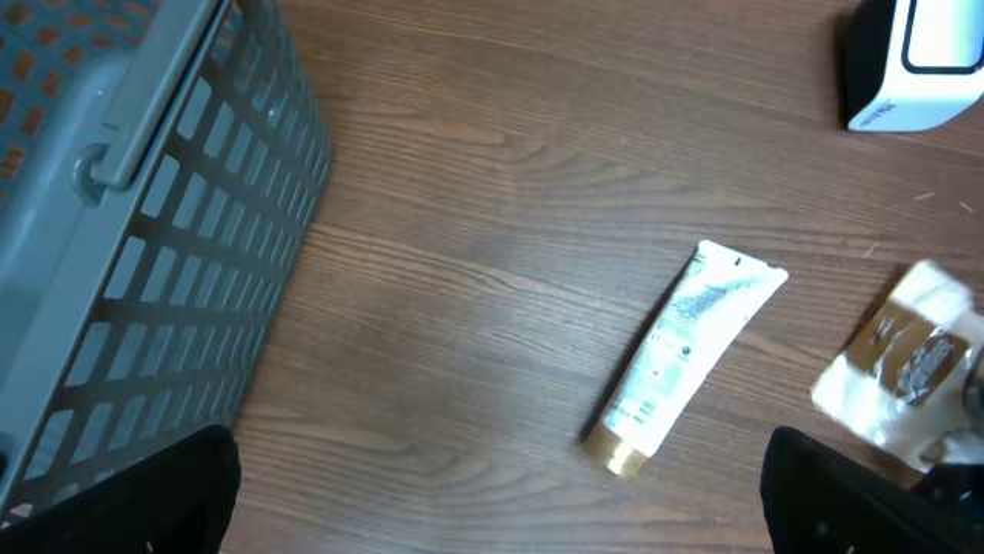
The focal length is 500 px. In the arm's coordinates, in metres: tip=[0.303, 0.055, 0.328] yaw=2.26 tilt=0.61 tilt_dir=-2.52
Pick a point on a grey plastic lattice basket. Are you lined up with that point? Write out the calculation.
Grey plastic lattice basket: pixel (165, 154)
Spot straight below the gripper: (474, 378)
Gap right in the picture: about -0.130 m
Gap up in the picture: about 0.100 m
Picture right, in the arm's axes = (cos(yaw), sin(yaw)) = (cos(2.26), sin(2.26)) = (-0.636, 0.772)
Picture up, in the arm's axes = (-sin(yaw), cos(yaw)) = (-0.772, -0.636)
Move = gap right * picture right + gap up * picture up = -0.130 * (-0.636, 0.772) + 0.100 * (-0.772, -0.636) = (0.005, -0.164) m
Target = tip + move = (0.303, 0.055) + (0.005, -0.164) = (0.308, -0.109) m
Distance to move = sqrt(0.005^2 + (-0.164)^2) = 0.164 m
Lined up (within 0.02 m)? 0.164 >= 0.02, so no
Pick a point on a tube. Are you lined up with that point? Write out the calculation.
Tube: pixel (729, 282)
Spot straight below the gripper: (474, 378)
Gap right in the picture: about 0.210 m
Gap up in the picture: about 0.080 m
Picture right, in the arm's axes = (cos(yaw), sin(yaw)) = (cos(2.26), sin(2.26)) = (-0.636, 0.772)
Picture up, in the arm's axes = (-sin(yaw), cos(yaw)) = (-0.772, -0.636)
Move = gap right * picture right + gap up * picture up = 0.210 * (-0.636, 0.772) + 0.080 * (-0.772, -0.636) = (-0.195, 0.111) m
Target = tip + move = (0.303, 0.055) + (-0.195, 0.111) = (0.108, 0.166) m
Distance to move = sqrt((-0.195)^2 + 0.111^2) = 0.224 m
Lined up (within 0.02 m)? 0.224 >= 0.02, so no
